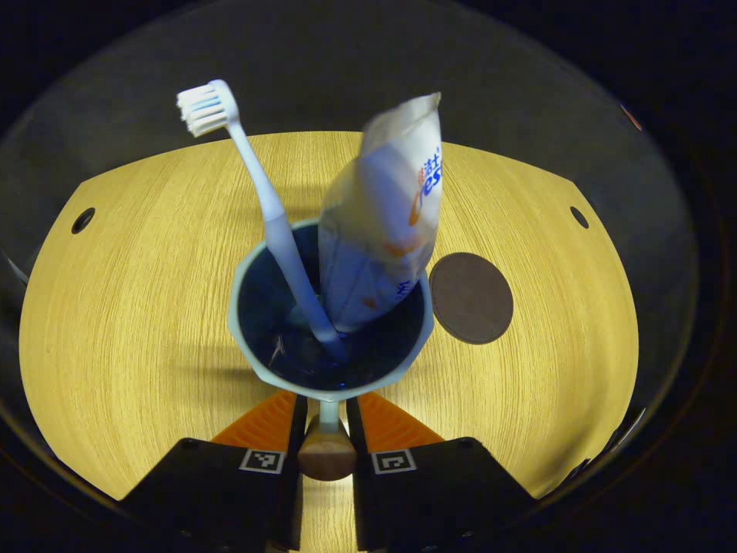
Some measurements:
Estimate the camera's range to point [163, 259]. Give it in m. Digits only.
0.187

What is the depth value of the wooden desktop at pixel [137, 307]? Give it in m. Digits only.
0.158

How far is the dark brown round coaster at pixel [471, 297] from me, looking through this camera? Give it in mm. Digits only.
229

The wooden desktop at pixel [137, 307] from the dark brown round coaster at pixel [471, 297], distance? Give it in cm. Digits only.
33.3

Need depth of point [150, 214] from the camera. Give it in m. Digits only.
0.205

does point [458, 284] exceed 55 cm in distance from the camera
no

